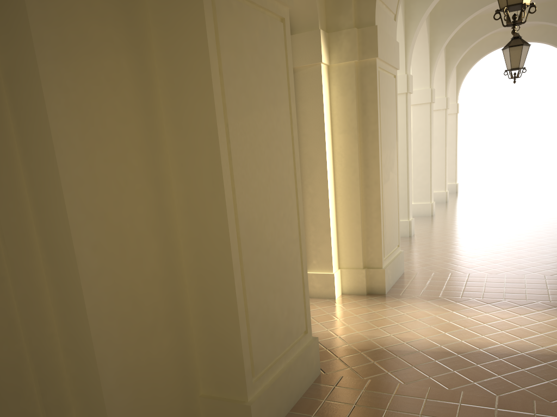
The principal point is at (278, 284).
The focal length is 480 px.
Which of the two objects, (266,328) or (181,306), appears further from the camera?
(266,328)

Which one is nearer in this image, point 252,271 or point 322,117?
point 252,271

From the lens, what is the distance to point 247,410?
380 cm

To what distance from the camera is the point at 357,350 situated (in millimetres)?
5677

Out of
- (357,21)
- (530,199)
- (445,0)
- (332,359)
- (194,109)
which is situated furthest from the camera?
(530,199)

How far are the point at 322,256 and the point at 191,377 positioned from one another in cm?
422

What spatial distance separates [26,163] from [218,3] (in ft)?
5.51

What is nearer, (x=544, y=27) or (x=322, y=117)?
(x=322, y=117)

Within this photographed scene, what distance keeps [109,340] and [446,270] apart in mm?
7220

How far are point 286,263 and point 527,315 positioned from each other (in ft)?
12.5

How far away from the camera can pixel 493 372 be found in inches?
191

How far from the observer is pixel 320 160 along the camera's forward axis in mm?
7267

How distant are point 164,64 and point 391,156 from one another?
539cm

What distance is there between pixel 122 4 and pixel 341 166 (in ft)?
15.8

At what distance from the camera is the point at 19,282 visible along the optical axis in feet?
9.25

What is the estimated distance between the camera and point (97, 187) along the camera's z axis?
2.94 meters

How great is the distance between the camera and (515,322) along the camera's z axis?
241 inches

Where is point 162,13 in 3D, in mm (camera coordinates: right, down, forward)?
(-790, -1847, 3240)

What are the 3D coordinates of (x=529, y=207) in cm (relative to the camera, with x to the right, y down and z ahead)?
(832, -254, 1578)

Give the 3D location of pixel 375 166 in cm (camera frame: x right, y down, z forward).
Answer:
(149, -182, 733)

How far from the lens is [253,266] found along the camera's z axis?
12.6ft

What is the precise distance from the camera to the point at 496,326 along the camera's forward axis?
6031 millimetres

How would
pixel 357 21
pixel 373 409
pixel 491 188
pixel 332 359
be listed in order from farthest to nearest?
pixel 491 188 → pixel 357 21 → pixel 332 359 → pixel 373 409
